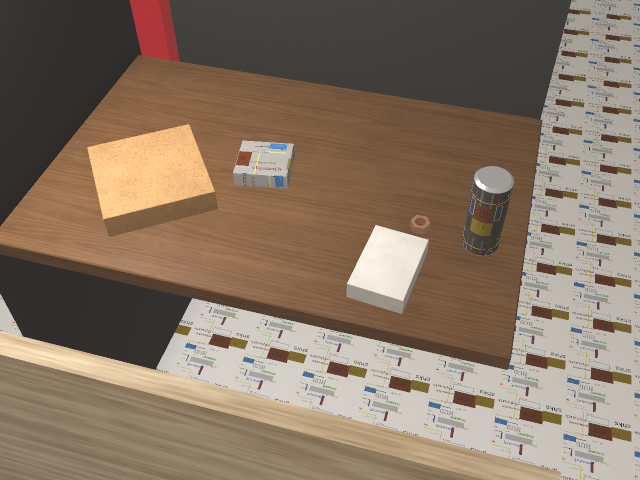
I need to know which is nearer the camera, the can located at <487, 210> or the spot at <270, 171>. can located at <487, 210>
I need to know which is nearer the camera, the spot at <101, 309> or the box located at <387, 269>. box located at <387, 269>
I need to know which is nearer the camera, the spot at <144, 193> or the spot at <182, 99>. spot at <144, 193>
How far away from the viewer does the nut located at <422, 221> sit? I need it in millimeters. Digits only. 1104
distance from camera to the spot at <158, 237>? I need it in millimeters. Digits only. 1097
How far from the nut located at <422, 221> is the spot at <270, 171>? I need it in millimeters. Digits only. 251
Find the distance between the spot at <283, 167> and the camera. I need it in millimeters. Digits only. 1159
